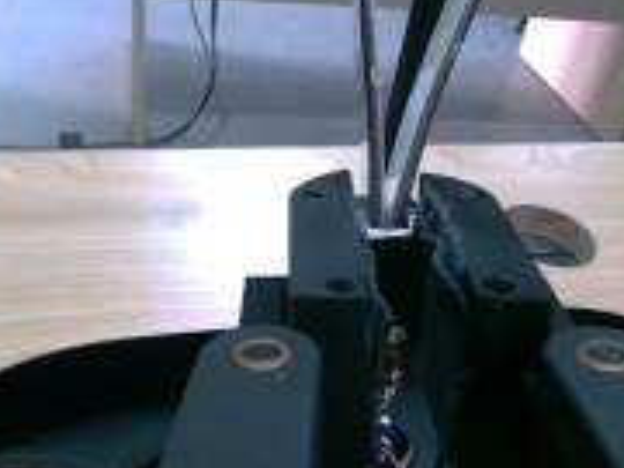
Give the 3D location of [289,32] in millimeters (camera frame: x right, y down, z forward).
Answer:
(-63, -561, 2100)

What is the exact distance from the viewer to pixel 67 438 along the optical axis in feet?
0.759

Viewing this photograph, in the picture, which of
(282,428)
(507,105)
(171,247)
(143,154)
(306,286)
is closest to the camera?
(282,428)

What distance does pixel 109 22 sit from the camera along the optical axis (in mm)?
2118

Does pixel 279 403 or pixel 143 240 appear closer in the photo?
pixel 279 403

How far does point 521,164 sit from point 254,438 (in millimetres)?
388

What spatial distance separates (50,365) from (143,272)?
0.091 metres

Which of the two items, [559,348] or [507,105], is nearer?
[559,348]

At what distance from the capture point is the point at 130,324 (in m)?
0.286

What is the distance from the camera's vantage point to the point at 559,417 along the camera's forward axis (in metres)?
0.070

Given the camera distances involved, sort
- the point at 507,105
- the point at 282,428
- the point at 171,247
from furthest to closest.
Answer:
the point at 507,105 → the point at 171,247 → the point at 282,428

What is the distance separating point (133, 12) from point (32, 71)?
1.694 feet

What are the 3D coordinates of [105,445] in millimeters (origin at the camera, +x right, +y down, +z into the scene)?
(-64, 66, 235)

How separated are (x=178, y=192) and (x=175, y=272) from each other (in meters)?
0.059

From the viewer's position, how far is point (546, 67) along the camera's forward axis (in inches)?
86.36

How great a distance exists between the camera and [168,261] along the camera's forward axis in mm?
317

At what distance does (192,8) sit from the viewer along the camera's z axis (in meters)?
2.076

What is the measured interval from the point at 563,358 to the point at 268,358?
0.029 metres

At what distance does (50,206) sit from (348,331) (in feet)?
0.924

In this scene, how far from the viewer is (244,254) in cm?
32.8

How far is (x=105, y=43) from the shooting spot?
2.010 meters

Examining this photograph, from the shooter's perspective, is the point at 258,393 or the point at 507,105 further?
the point at 507,105

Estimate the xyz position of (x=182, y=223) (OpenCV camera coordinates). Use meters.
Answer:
(-0.059, -0.005, 0.339)
